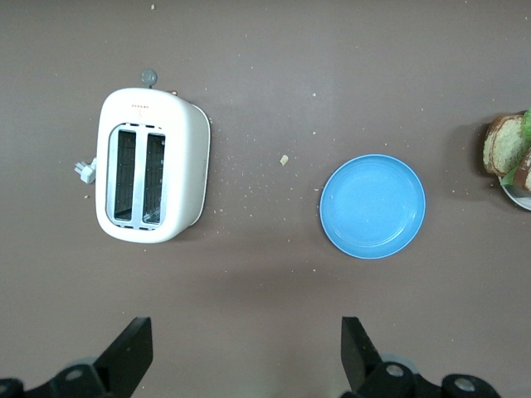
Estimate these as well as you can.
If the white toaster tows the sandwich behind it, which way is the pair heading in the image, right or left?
left
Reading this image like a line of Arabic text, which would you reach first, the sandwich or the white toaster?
the sandwich
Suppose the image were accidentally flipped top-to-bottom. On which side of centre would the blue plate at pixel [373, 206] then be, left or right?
right
